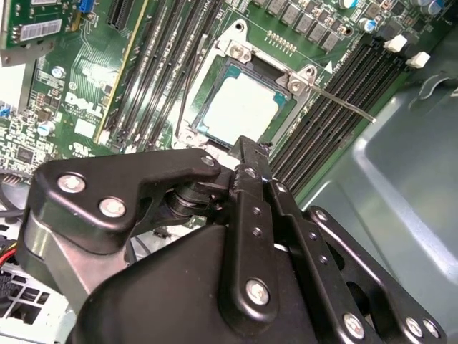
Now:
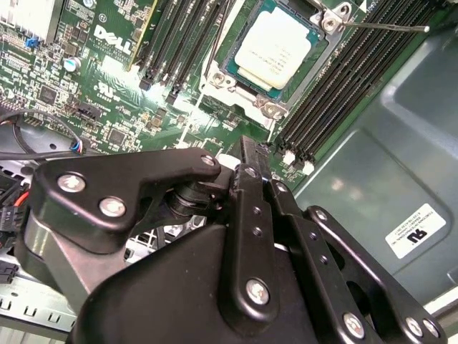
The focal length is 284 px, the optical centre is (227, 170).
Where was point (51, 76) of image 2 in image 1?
[26, 138]
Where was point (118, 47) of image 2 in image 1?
[89, 111]
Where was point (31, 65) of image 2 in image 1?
[7, 129]
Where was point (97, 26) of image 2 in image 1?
[68, 93]
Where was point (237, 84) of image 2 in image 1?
[208, 142]
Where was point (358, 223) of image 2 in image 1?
hidden
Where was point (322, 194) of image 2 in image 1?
hidden
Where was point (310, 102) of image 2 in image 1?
[282, 156]
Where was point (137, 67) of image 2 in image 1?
[108, 133]
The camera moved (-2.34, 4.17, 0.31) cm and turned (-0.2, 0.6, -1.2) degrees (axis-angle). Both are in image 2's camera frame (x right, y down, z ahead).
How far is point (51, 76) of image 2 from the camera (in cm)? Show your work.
Same point in image 1: (26, 138)
Lens distortion: small
Without the rotation = (26, 138) rotated by (0.2, -0.6, 1.2) degrees = (22, 132)
Shift in y = 132 - 76 = 56 px
Pixels from centre = 132 - 170 = -38 px
Depth = (focal length * move down - pixels from centre * move ahead) / shift = (284 * 4.17 - (-38) * 0.31) / 56 = (1184.28 - (-11.78)) / 56 = 1196.06 / 56 = 21.4 cm
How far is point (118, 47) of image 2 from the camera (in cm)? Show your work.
Same point in image 1: (89, 111)
Lens distortion: small
Without the rotation = (89, 111) rotated by (0.2, -0.6, 1.2) degrees = (86, 107)
Shift in y = 107 - 47 = 60 px
Pixels from centre = 107 - 170 = -63 px
Depth = (focal length * move down - pixels from centre * move ahead) / shift = (284 * 4.17 - (-63) * 0.31) / 60 = (1184.28 - (-19.53)) / 60 = 1203.81 / 60 = 20.1 cm
